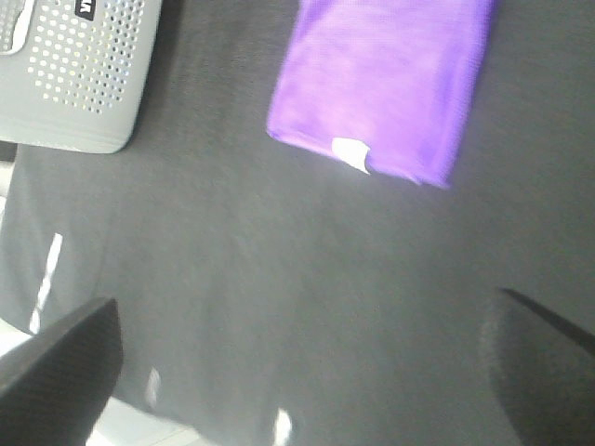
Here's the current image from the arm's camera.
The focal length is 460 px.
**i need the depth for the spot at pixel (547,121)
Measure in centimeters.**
33.8 centimeters

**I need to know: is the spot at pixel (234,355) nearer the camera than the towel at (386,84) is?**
no

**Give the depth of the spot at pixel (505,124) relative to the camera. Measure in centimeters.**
35.3 centimeters

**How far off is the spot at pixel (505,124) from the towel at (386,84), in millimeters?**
105 millimeters

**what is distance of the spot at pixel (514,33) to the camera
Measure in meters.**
0.355 meters

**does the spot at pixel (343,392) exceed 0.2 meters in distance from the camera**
yes

